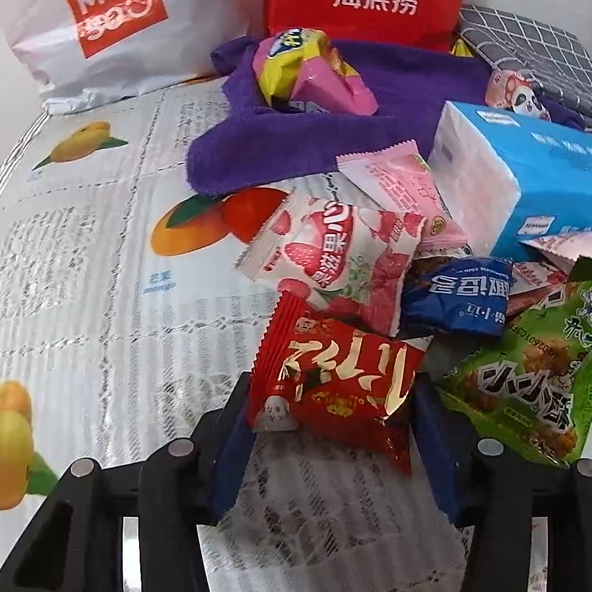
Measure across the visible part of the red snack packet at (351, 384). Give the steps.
Real size ≈ 5.1 cm
Opposite edges: (256, 357), (406, 400)
Size in pixels = √((406 - 256)² + (400 - 357)²) = 156 px
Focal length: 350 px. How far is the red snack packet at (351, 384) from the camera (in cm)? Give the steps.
Depth = focal length × real size / size in pixels = 350 × 5.1 / 156 = 11.4 cm
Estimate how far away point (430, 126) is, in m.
0.200
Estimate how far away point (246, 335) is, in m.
0.141
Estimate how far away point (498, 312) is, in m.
0.119
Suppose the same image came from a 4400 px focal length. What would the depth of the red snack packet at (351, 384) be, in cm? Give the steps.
Depth = focal length × real size / size in pixels = 4400 × 5.1 / 156 = 143.8 cm
